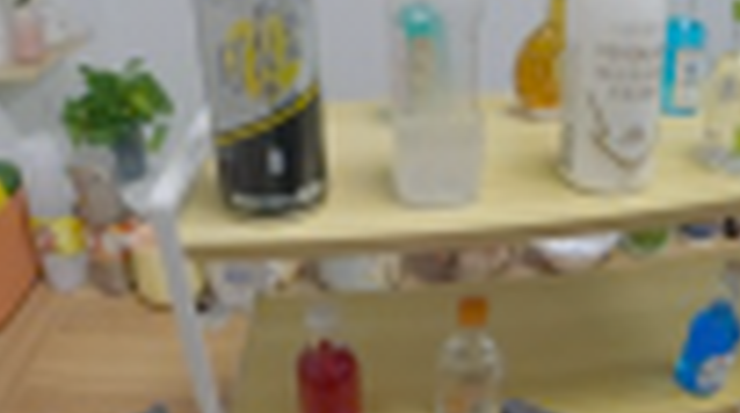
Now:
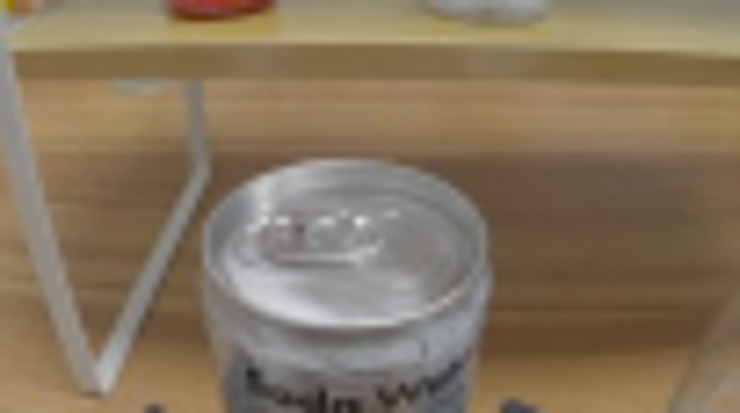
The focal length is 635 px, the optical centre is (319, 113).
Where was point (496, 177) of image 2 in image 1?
hidden
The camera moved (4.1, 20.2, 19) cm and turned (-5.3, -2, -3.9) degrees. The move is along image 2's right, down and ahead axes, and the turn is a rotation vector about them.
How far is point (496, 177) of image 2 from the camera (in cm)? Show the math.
In image 1: hidden, so can't triangulate
Depth ≈ 41.1 cm
